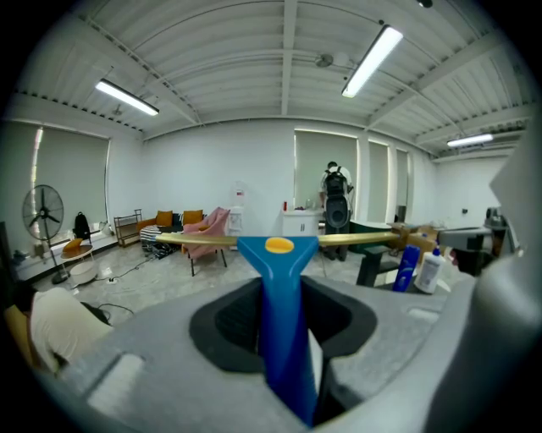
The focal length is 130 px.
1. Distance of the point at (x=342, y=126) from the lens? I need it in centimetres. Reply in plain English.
Looking through the camera, the point at (x=342, y=126) is about 229.2 cm away.
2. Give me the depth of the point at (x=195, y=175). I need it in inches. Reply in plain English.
The point at (x=195, y=175) lies at roughly 93.2 in from the camera.
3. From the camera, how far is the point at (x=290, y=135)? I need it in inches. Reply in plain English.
The distance between the lens and the point at (x=290, y=135) is 91.8 in.
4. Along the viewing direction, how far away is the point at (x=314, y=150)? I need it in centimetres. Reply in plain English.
Along the camera's viewing axis, the point at (x=314, y=150) is 242.8 cm out.
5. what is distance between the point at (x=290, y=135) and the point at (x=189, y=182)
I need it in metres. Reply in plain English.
The distance of the point at (x=290, y=135) from the point at (x=189, y=182) is about 2.315 m.
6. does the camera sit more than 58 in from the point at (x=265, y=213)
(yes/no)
yes
